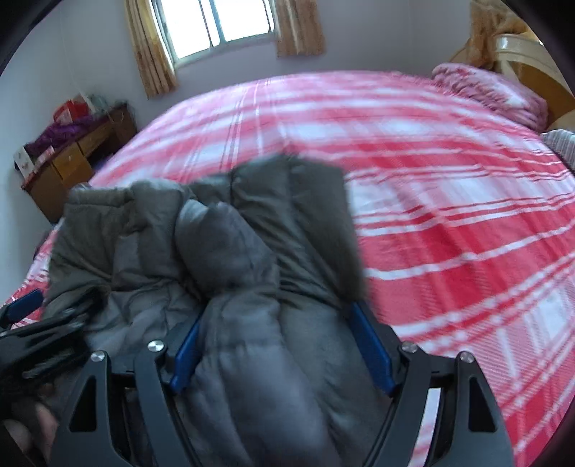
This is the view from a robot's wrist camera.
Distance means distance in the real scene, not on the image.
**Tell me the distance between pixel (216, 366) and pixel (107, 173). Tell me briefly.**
Just about 24.8 in.

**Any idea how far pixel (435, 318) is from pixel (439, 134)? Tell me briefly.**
Roughly 13.5 in.

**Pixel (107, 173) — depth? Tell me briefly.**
17.8 in or so.

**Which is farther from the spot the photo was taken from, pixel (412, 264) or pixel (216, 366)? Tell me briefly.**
Pixel (412, 264) is further.

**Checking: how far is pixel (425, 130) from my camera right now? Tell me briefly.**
11.5 in from the camera.

